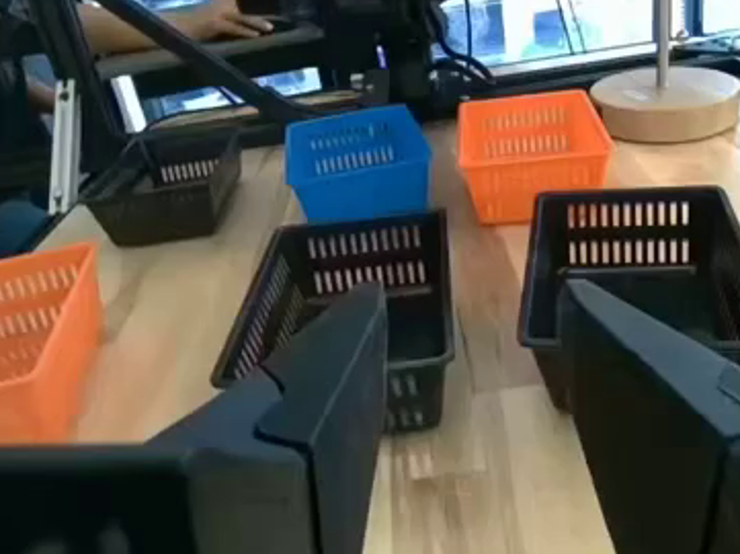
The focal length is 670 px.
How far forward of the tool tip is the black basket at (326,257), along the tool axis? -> 30.3 cm
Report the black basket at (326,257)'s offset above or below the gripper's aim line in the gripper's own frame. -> 13.7 cm down
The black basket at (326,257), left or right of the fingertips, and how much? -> 7.1 cm left
